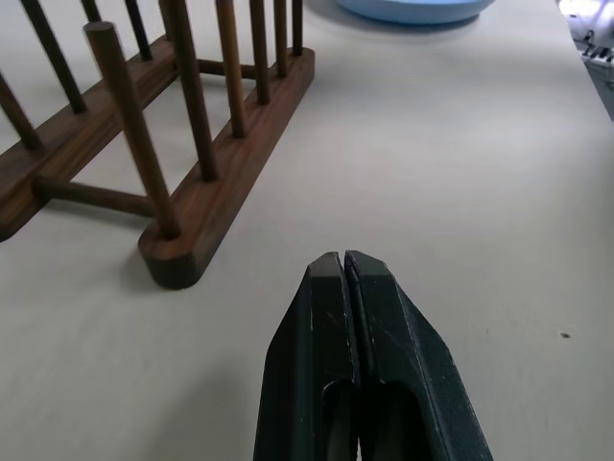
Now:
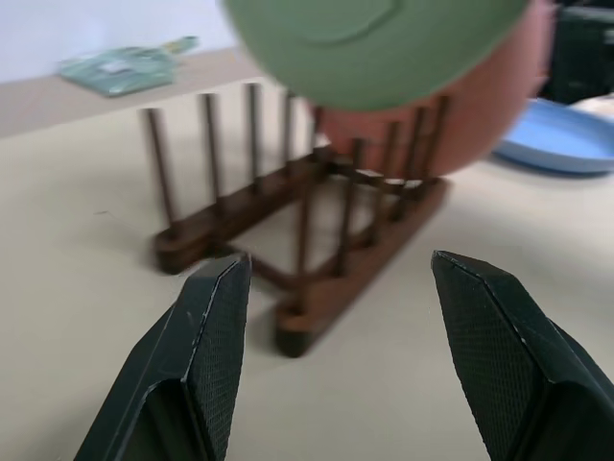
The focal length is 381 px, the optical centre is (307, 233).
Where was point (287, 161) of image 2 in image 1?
[111, 67]
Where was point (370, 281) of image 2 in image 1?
[252, 178]
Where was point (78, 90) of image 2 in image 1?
out of view
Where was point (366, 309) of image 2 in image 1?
[255, 210]
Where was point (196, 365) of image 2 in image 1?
on the gripper
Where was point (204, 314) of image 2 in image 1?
on the gripper
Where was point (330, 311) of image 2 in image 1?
[211, 223]
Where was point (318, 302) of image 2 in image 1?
[192, 216]
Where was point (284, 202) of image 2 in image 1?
[127, 116]
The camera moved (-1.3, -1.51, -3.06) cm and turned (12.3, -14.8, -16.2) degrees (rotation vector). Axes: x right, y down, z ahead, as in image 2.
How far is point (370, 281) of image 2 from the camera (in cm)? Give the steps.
In image 1: (252, 178)
Lens distortion: small
Corrected for the turn = (252, 178) rotated by (-12.3, 14.8, 16.2) degrees = (356, 260)
Shift in y = 260 - 281 = -21 px
Pixels from centre = 260 - 233 = 27 px
Depth = (focal length * move down - pixels from centre * move ahead) / shift = (381 * (-1.51) - 27 * (-3.06)) / (-21) = (-575.31 - (-82.62)) / (-21) = -492.69 / (-21) = 23.5 cm
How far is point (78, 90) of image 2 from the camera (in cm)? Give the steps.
In image 1: out of view, so can't triangulate
Depth by eye ≈ 50.1 cm
